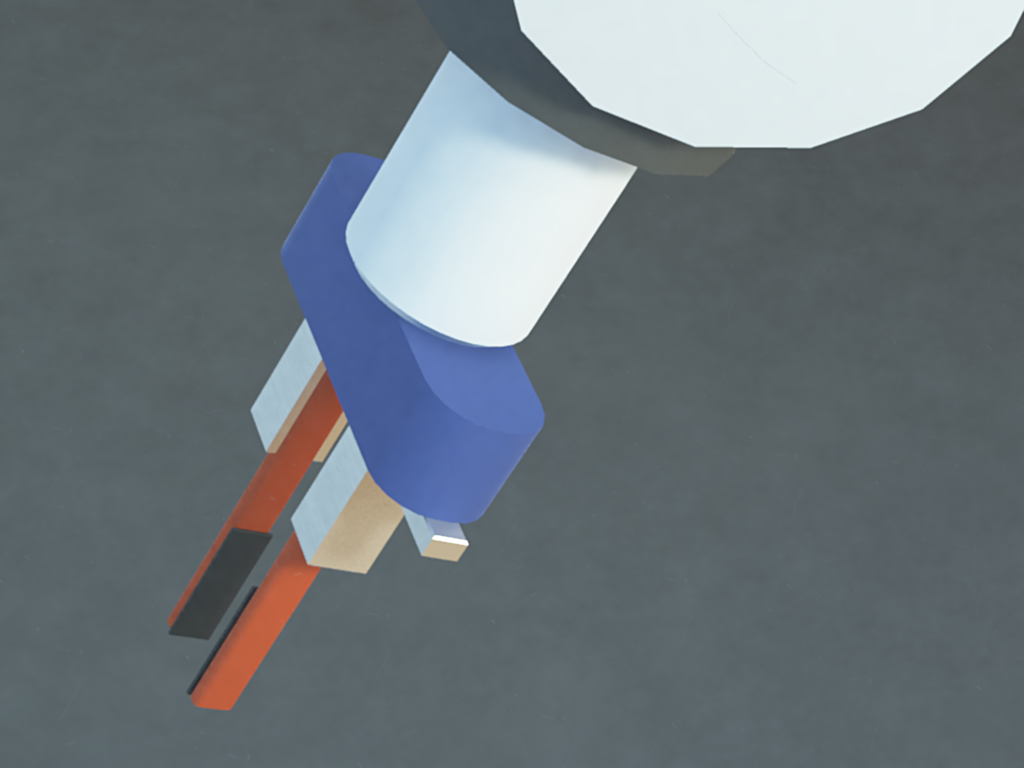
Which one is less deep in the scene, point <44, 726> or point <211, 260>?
point <44, 726>

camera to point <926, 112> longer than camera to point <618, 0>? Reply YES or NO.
YES

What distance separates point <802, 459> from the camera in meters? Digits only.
2.03

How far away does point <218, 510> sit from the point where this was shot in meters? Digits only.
1.98

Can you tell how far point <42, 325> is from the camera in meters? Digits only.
2.14

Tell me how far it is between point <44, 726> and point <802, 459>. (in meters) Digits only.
0.67

